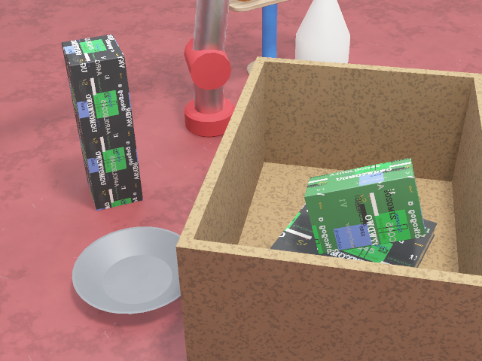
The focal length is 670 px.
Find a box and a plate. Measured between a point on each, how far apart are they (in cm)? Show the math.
Box: at (104, 119), depth ≈ 85.0 cm
Plate: at (129, 271), depth ≈ 82.2 cm
Offset in the image plane ≈ 19.2 cm
Depth offset = 85.0 - 82.2 = 2.8 cm
Total distance = √(offset in the image plane² + depth offset²) = √(19.2² + 2.8²) = 19.4 cm
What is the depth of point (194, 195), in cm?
95.1
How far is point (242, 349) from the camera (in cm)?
67.4
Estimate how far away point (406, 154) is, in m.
0.951
